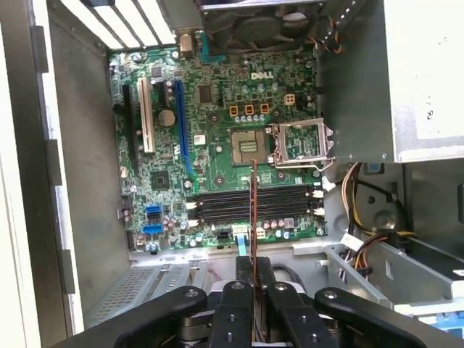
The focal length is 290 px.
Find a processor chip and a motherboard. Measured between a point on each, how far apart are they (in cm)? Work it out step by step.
Processor chip: pixel (249, 146), depth ≈ 34.6 cm
Motherboard: pixel (197, 115), depth ≈ 34.5 cm
Gap across the image ≈ 7.2 cm
Depth gap = 34.6 - 34.5 = 0.1 cm
Distance = sqrt(gap across the image^2 + depth gap^2) = sqrt(7.2^2 + 0.1^2) = 7.2 cm
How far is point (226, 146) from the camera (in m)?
0.347
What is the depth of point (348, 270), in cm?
28.3
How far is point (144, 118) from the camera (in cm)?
33.1
